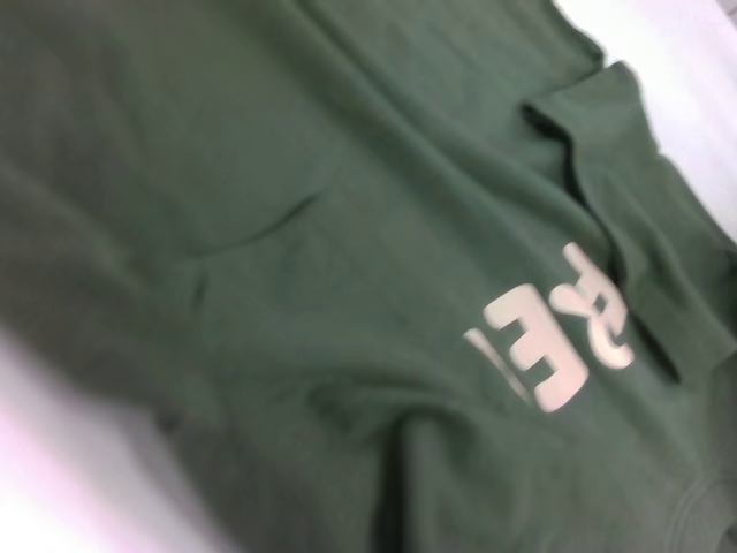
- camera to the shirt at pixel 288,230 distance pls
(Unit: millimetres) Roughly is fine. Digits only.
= 239
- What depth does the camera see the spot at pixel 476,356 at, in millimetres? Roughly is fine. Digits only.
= 277
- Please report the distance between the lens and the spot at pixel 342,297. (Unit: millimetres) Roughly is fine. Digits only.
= 240
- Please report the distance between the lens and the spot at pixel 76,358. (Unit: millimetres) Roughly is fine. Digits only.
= 176
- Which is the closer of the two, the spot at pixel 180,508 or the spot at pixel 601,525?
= spot at pixel 180,508
